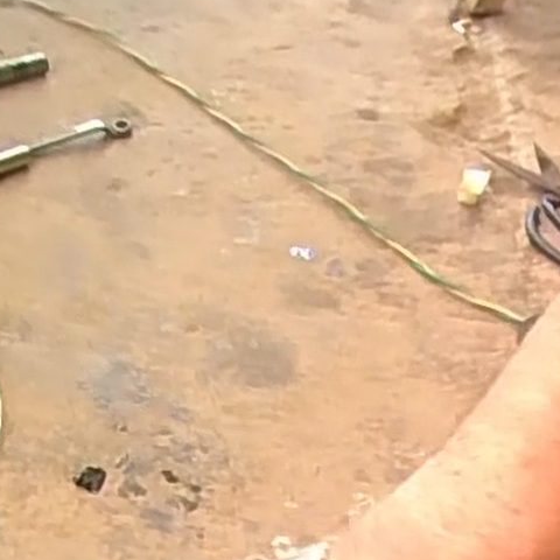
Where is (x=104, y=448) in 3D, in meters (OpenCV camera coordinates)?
(-0.114, 0.110, 0.594)

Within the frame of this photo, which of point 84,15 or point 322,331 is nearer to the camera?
point 322,331

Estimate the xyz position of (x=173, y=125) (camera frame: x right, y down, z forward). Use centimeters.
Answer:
(-10.5, -15.2, 91.4)

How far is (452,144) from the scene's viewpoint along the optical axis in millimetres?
976

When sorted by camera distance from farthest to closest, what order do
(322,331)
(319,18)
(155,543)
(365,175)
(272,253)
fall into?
(319,18) → (365,175) → (272,253) → (322,331) → (155,543)

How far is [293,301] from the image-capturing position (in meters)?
0.733

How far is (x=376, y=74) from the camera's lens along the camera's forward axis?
1.065m

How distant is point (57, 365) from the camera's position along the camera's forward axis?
2.109 feet

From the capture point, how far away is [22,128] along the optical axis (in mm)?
875

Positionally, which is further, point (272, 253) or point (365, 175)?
point (365, 175)

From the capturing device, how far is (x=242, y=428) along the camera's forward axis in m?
0.625

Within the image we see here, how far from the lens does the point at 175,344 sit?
0.678 m

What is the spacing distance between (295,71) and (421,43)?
20.4 cm

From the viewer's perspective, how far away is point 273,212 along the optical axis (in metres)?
0.830

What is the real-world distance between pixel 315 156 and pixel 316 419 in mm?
333

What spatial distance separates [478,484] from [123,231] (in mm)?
518

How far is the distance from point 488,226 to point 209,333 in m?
0.309

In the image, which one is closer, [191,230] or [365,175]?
[191,230]

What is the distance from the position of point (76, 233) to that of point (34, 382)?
0.588ft

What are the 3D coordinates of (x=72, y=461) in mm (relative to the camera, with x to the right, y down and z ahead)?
(-132, 116, 581)

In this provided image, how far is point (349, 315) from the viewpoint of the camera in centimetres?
73.3

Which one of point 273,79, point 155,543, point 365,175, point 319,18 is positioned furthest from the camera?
point 319,18

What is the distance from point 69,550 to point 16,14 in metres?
0.681
